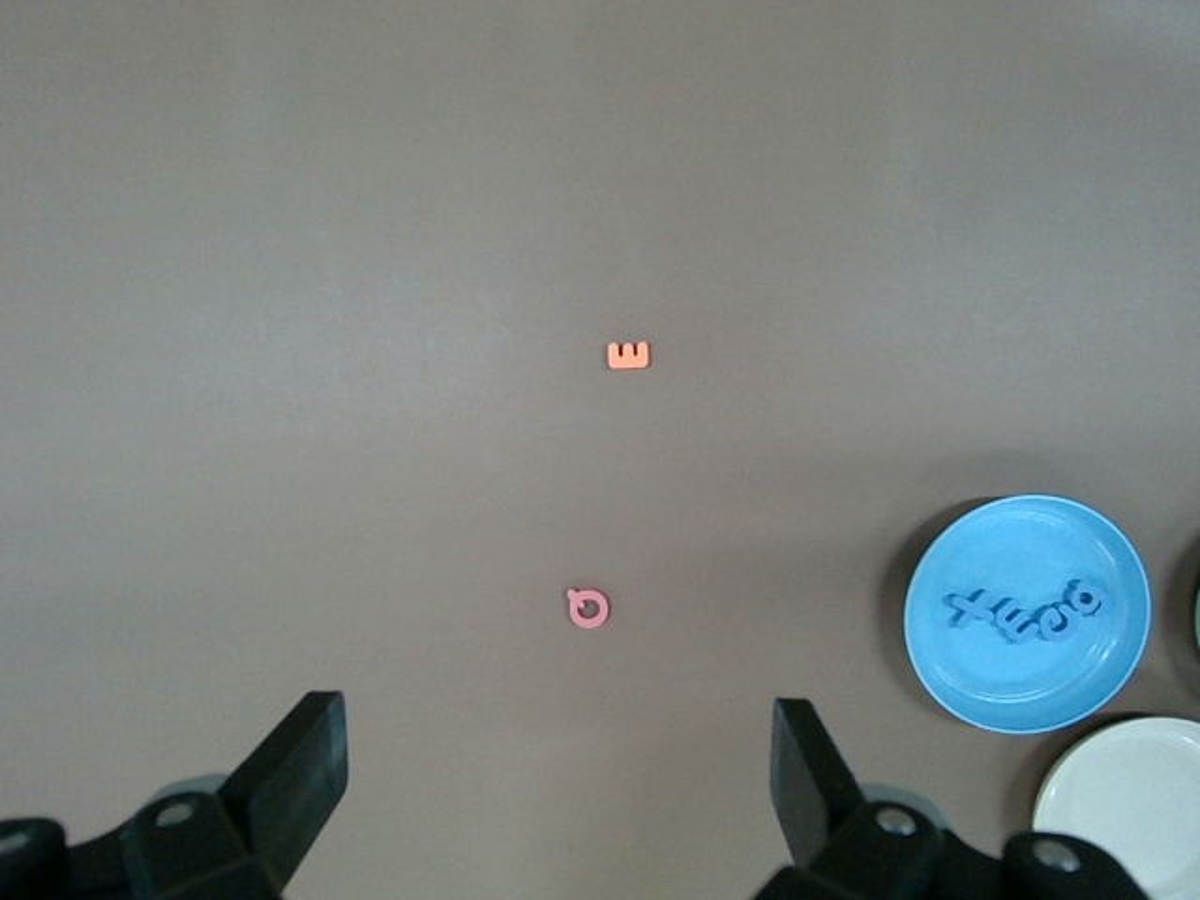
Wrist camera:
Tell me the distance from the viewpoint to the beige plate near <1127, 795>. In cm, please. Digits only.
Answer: 61.1
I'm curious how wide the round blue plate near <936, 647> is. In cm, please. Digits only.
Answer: 19.7
